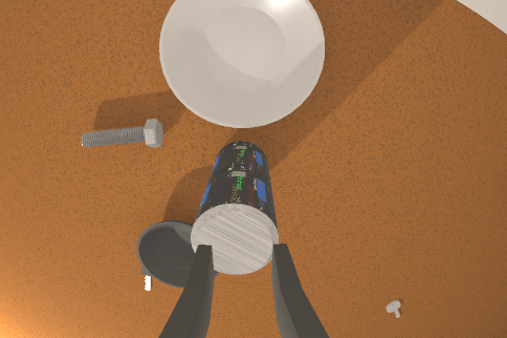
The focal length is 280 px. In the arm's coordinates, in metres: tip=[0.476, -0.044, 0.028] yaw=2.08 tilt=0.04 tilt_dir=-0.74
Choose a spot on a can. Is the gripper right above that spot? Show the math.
Can: pixel (238, 211)
Going straight down, the gripper lands at: (244, 225)
Gap right in the image ≈ -0.003 m
Gap up in the image ≈ 0.009 m
Image right, in the arm's axes = (cos(yaw), sin(yaw)) = (cos(2.08), sin(2.08)) = (-0.487, 0.873)
Image up, in the arm's axes = (-sin(yaw), cos(yaw)) = (-0.873, -0.487)
Move = gap right × image right + gap up × image up = -0.003 × (-0.487, 0.873) + 0.009 × (-0.873, -0.487) = (-0.006, -0.007) m
Target = tip + move = (0.476, -0.044) + (-0.006, -0.007) = (0.470, -0.051) m
Distance to move = √((-0.006)² + (-0.007)²) = 0.009 m
Lined up (within 0.02 m)? 0.009 < 0.02, so yes
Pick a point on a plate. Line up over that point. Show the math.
Plate: pixel (242, 47)
Going straight down, the gripper lands at: (244, 225)
Gap right in the image ≈ -0.003 m
Gap up in the image ≈ 0.100 m
Image right, in the arm's axes = (cos(yaw), sin(yaw)) = (cos(2.08), sin(2.08)) = (-0.487, 0.873)
Image up, in the arm's axes = (-sin(yaw), cos(yaw)) = (-0.873, -0.487)
Move = gap right × image right + gap up × image up = -0.003 × (-0.487, 0.873) + 0.100 × (-0.873, -0.487) = (-0.086, -0.051) m
Target = tip + move = (0.476, -0.044) + (-0.086, -0.051) = (0.390, -0.095) m
Distance to move = √((-0.086)² + (-0.051)²) = 0.100 m
Lined up before the move (within 0.02 m)? 0.100 ≥ 0.02, so no
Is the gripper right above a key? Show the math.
Key: pixel (147, 278)
Going straight down, the gripper lands at: (244, 225)
Gap right in the image ≈ -0.138 m
Gap up in the image ≈ -0.180 m
Image right, in the arm's axes = (cos(yaw), sin(yaw)) = (cos(2.08), sin(2.08)) = (-0.487, 0.873)
Image up, in the arm's axes = (-sin(yaw), cos(yaw)) = (-0.873, -0.487)
Move = gap right × image right + gap up × image up = -0.138 × (-0.487, 0.873) + (-0.180) × (-0.873, -0.487) = (0.224, -0.033) m
Target = tip + move = (0.476, -0.044) + (0.224, -0.033) = (0.700, -0.077) m
Distance to move = √(0.224² + (-0.033)²) = 0.226 m
Lined up (within 0.02 m)? 0.226 ≥ 0.02, so no
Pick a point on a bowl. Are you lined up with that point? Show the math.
Bowl: pixel (168, 252)
Going straight down, the gripper lands at: (244, 225)
Gap right in the image ≈ -0.098 m
Gap up in the image ≈ -0.128 m
Image right, in the arm's axes = (cos(yaw), sin(yaw)) = (cos(2.08), sin(2.08)) = (-0.487, 0.873)
Image up, in the arm's axes = (-sin(yaw), cos(yaw)) = (-0.873, -0.487)
Move = gap right × image right + gap up × image up = -0.098 × (-0.487, 0.873) + (-0.128) × (-0.873, -0.487) = (0.159, -0.023) m
Target = tip + move = (0.476, -0.044) + (0.159, -0.023) = (0.635, -0.067) m
Distance to move = √(0.159² + (-0.023)²) = 0.161 m
Lined up (within 0.02 m)? 0.161 ≥ 0.02, so no
